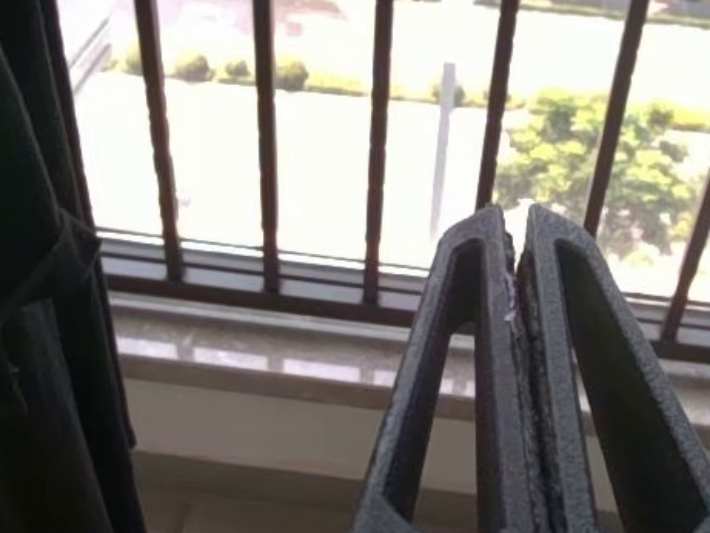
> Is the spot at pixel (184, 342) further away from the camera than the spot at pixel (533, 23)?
yes
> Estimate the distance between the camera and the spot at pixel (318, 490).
1.37 metres
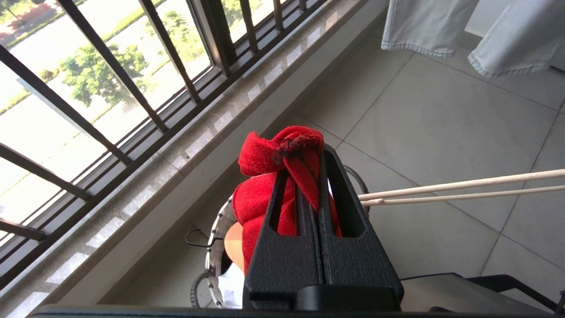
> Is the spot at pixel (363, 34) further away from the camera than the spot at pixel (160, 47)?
yes
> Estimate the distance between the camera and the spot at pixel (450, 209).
0.94 metres
